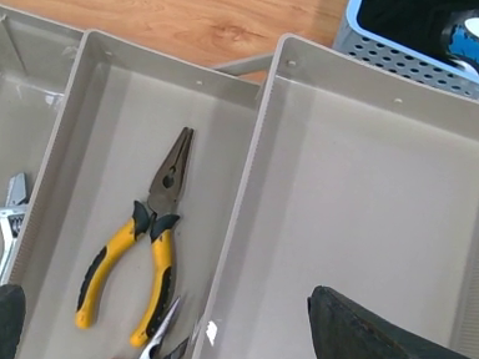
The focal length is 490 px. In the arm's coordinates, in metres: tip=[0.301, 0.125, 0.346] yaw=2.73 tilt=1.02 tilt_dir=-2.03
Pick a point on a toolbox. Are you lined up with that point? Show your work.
Toolbox: pixel (377, 186)
Where the gripper would land if lowered straight down: (152, 305)
Error right in the picture ≈ 0.140 m
Error up in the picture ≈ 0.075 m
Picture right, in the arm's axes = (cos(yaw), sin(yaw)) = (cos(2.73), sin(2.73)) = (-0.916, 0.400)
Picture up, in the arm's axes = (-sin(yaw), cos(yaw)) = (-0.400, -0.916)
Move = error right × picture right + error up × picture up = 0.140 × (-0.916, 0.400) + 0.075 × (-0.400, -0.916) = (-0.158, -0.013) m
Target = tip + move = (0.301, 0.125) + (-0.158, -0.013) = (0.143, 0.112) m
Length of the move = √((-0.158)² + (-0.013)²) = 0.159 m
Lined up (within 0.02 m)? 0.159 ≥ 0.02, so no
